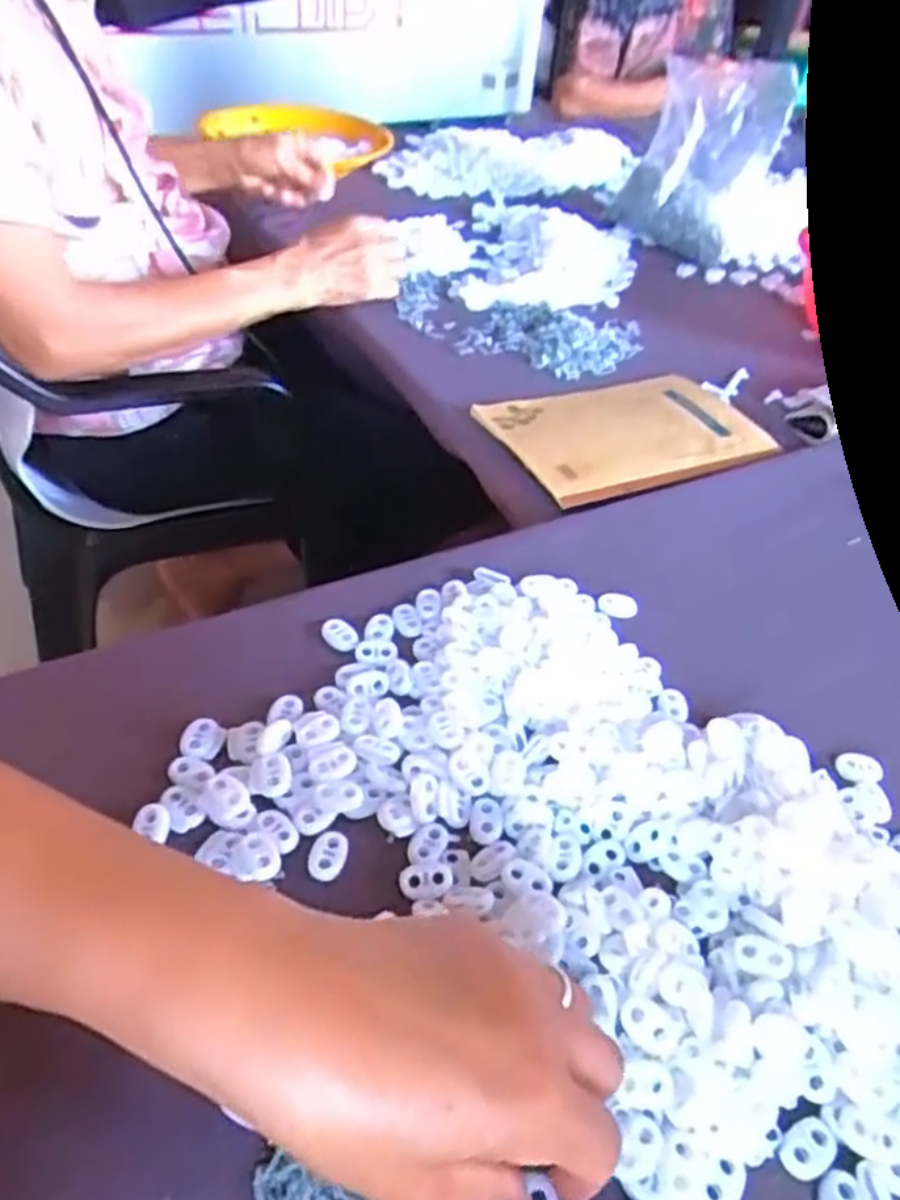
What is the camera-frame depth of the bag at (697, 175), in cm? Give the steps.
Edge pixels: (709, 57), (709, 268)
Actual size across the view ≈ 25.2 cm
Size in pixels = 268 − 57 = 211 px
Focal length ≈ 830 px
Depth = focal length × actual size / size in pixels = 830 × 25.2 / 211 = 99.1 cm
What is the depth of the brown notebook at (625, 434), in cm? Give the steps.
Edge pixels: (470, 410), (780, 448)
Actual size across the view ≈ 25.5 cm
Size in pixels = √((780 − 470)² + (448 − 410)²) = 312 px
Depth = focal length × actual size / size in pixels = 830 × 25.5 / 312 = 67.8 cm
